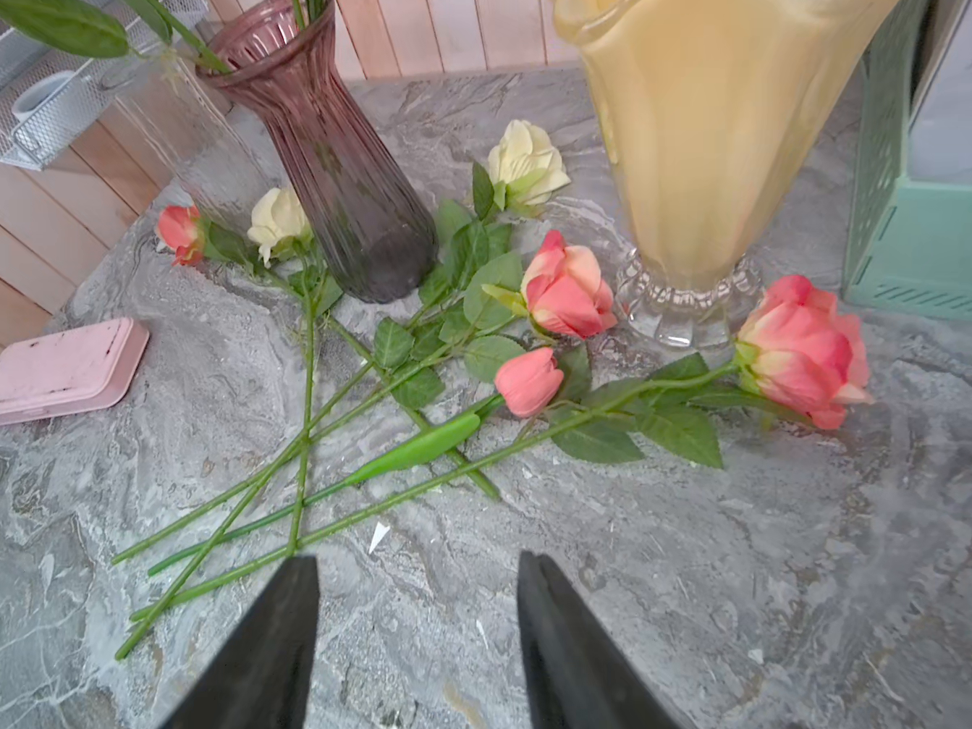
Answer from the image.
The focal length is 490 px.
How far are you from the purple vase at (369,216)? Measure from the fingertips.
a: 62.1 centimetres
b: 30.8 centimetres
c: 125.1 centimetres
b
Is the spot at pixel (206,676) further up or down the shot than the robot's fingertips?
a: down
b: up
a
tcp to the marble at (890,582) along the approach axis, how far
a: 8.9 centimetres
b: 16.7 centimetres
a
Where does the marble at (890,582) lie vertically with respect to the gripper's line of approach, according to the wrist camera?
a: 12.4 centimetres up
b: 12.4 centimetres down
b
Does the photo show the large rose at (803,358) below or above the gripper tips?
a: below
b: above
b
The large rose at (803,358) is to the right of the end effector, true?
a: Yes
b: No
a
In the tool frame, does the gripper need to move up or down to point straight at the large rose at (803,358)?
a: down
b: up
a
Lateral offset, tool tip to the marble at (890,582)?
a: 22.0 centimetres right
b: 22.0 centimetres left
a
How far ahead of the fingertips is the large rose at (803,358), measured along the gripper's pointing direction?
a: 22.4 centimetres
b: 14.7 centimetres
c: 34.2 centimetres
b
